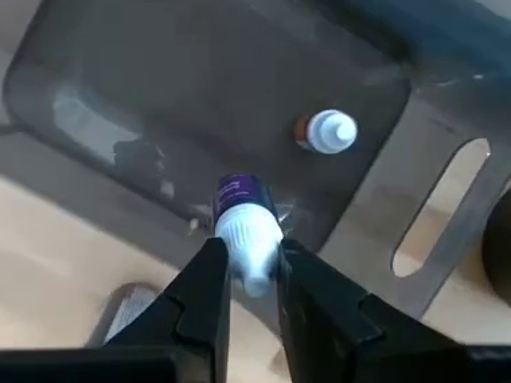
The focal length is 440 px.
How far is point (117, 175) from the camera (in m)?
0.212
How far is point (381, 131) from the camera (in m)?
0.213
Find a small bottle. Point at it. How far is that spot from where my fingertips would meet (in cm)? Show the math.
Where the fingertips would meet: at (256, 257), depth ~ 10.9 cm
Small bottle: at (324, 131), depth ~ 17.4 cm
Ahead = object depth - fingertip depth = 17.4 - 10.9 = 6.5 cm
Right of the fingertips ~ 3.4 cm
Down from the fingertips ~ -4.0 cm
Distance = sqrt(ahead**2 + right**2 + down**2) = sqrt(6.5**2 + 3.4**2 + (-4.0)**2) = 8.4 cm
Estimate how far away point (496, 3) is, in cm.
19.7
